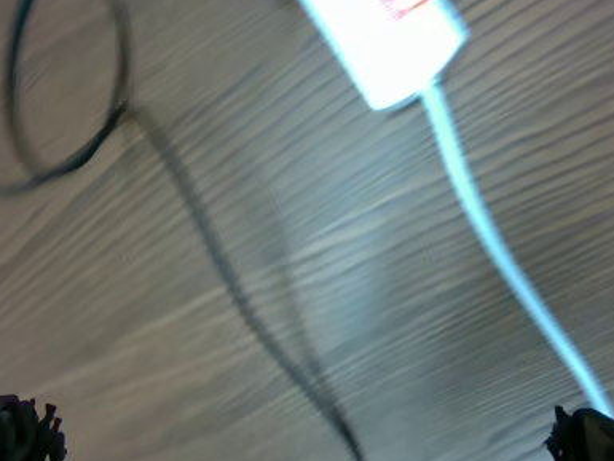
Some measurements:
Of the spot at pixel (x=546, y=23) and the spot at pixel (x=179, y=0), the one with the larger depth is the spot at pixel (x=179, y=0).
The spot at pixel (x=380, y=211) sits 33.6 cm from the camera.
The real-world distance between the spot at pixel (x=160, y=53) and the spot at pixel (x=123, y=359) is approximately 22.3 cm.
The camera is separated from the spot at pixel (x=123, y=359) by 38.2 cm.
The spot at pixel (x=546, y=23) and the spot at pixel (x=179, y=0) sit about 24.1 cm from each other.
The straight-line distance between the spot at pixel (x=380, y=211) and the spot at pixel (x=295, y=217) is 5.7 cm.
